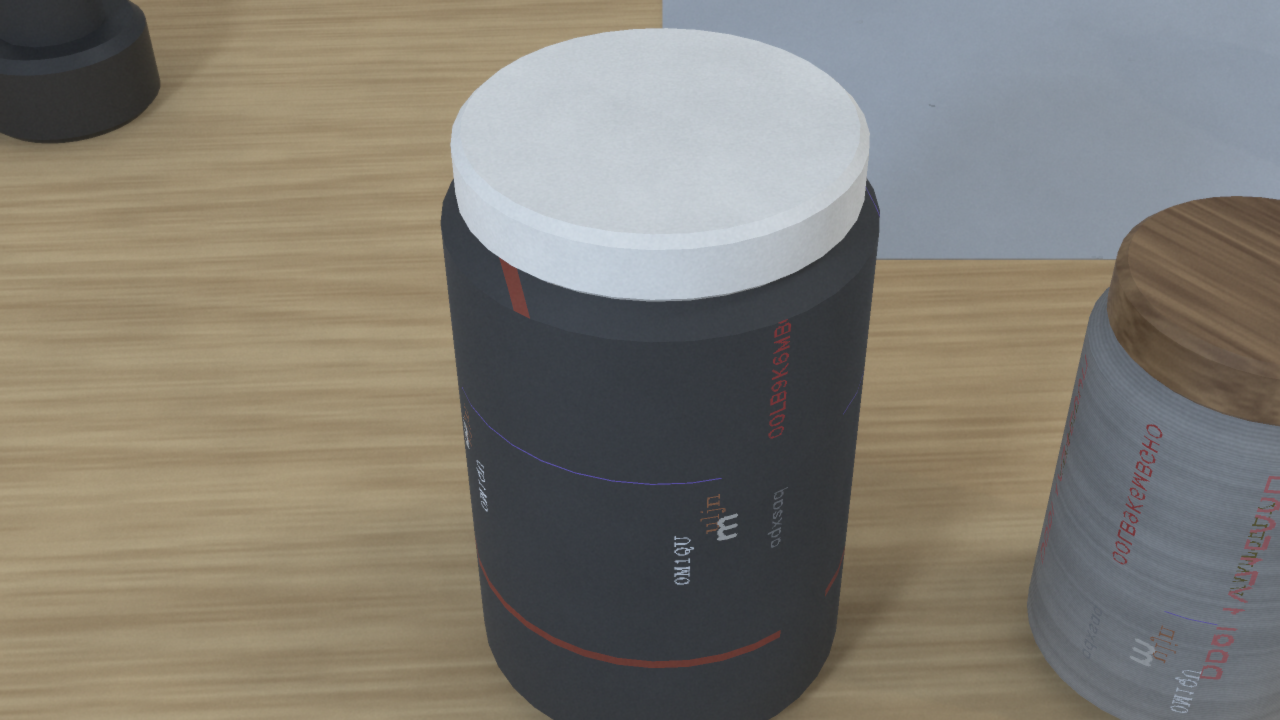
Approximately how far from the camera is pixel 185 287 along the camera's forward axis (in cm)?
50.7

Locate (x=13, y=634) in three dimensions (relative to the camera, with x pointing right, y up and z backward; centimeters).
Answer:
(-16.0, -7.0, -39.2)

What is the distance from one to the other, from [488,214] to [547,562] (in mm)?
82

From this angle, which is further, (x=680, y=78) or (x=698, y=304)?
(x=680, y=78)

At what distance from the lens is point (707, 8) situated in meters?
0.660

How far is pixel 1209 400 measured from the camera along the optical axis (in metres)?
0.303

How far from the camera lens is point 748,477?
306mm

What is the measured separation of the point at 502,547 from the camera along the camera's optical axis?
33.8 cm

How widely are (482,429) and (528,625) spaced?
53mm

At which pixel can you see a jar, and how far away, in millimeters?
[660, 367], 284 millimeters

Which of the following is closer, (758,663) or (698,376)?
(698,376)

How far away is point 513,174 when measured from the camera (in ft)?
0.942

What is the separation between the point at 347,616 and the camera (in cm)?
39.6

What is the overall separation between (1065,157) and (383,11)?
29.5 centimetres

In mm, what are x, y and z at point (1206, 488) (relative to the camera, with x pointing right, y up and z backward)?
(115, -26, -311)

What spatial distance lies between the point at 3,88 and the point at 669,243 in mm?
384

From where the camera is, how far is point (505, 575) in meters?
0.344

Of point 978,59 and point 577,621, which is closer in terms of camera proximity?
point 577,621
